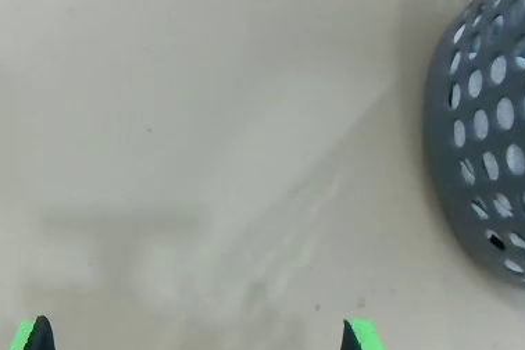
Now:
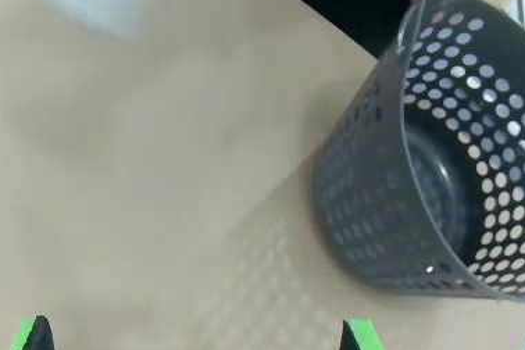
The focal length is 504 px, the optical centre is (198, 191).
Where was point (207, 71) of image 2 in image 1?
out of view
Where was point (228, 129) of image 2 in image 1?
[286, 12]
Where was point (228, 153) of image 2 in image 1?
[287, 52]
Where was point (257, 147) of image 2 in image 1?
[335, 45]
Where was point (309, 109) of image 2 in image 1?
out of view
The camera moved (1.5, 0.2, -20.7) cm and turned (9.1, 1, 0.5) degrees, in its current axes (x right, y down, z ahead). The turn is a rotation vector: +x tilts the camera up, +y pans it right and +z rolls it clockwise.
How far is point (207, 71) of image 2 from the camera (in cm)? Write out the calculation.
In image 1: out of view, so can't triangulate
Depth: about 50.8 cm
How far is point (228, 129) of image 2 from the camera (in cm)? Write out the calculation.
In image 1: (286, 12)
Lens distortion: too large to triangulate
Depth: about 49.4 cm
